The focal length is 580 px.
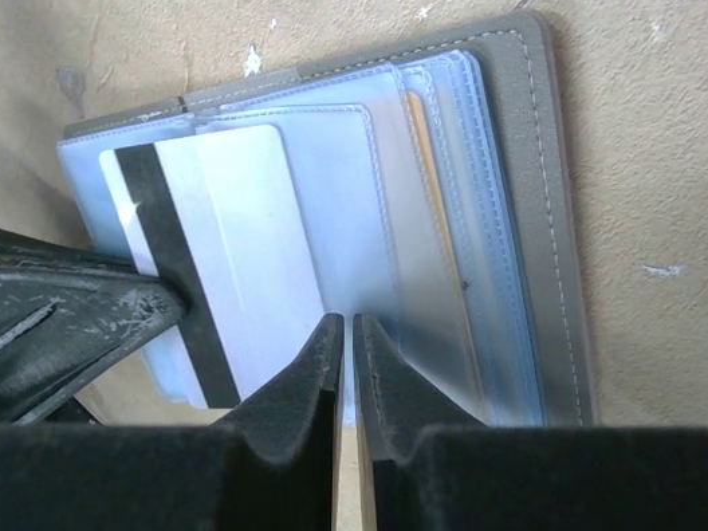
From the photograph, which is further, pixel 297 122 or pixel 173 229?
pixel 173 229

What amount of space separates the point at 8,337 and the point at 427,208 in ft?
0.401

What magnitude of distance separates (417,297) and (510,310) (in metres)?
0.023

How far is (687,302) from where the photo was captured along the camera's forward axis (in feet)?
0.369

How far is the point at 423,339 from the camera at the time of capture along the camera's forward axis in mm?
144

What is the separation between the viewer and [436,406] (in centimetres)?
8.6

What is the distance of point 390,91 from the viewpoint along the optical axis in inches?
4.72

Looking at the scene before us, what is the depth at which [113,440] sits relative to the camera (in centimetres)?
3.4

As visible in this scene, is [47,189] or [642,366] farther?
[47,189]

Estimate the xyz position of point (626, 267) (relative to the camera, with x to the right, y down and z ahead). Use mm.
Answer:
(55, 0, 116)

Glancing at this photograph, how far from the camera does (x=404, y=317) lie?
144mm

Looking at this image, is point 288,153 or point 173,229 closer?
point 288,153

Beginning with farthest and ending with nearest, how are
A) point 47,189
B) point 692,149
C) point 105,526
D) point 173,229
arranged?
point 47,189 > point 173,229 > point 692,149 > point 105,526

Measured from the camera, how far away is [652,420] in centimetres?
12.7

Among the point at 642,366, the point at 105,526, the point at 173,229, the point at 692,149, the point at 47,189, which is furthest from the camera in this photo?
the point at 47,189

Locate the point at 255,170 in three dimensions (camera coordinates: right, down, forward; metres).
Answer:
(-0.025, -0.024, 0.149)

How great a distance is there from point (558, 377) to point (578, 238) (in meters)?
0.032

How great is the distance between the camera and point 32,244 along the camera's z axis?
17.2cm

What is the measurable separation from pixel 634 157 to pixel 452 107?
1.39 inches

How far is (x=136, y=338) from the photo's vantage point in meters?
0.168

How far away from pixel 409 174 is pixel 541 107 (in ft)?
0.100

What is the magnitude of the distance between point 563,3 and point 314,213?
0.236 feet

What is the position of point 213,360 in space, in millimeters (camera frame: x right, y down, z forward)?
(-45, 30, 187)
